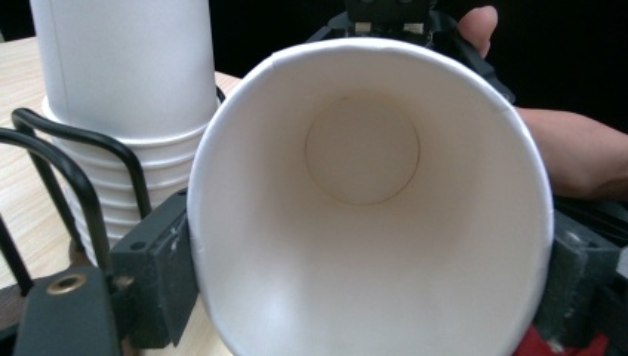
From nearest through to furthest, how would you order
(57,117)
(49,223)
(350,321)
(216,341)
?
(350,321), (57,117), (216,341), (49,223)

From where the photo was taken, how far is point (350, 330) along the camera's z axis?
0.300ft

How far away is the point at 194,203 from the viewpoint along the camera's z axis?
7.2 centimetres

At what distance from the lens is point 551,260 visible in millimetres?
64

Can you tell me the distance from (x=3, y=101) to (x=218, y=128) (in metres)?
0.448

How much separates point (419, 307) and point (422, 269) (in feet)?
0.038

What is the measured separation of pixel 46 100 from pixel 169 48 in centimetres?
7.0

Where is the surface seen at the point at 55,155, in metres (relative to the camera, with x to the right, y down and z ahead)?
(-0.105, -0.009, 0.130)

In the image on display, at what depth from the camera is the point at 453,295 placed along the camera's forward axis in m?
0.085

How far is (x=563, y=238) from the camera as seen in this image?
62 mm

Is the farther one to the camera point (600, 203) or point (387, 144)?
point (600, 203)

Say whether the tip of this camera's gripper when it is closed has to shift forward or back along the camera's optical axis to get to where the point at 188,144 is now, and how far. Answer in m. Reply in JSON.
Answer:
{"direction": "forward", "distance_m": 0.062}

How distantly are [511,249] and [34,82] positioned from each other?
21.12 inches

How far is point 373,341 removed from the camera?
88 millimetres

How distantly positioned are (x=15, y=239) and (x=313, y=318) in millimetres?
263

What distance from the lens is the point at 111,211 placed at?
0.593 ft

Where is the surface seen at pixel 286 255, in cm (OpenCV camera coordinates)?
(-0.9, 2.5, 10.2)

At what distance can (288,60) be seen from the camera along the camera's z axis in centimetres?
6.4

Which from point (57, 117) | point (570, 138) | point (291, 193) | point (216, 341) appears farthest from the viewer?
point (570, 138)

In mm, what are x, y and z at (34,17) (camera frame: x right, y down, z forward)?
(-117, -68, 134)

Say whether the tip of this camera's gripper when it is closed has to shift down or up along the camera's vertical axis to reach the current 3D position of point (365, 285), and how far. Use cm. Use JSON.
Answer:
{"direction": "down", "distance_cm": 2.6}

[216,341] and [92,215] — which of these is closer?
[92,215]

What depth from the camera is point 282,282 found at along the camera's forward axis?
96 millimetres

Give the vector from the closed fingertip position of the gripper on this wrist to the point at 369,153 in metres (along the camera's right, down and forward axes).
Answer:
(0.012, -0.017, 0.014)

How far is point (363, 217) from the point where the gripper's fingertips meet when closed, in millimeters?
21

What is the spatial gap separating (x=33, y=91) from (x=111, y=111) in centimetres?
35.6
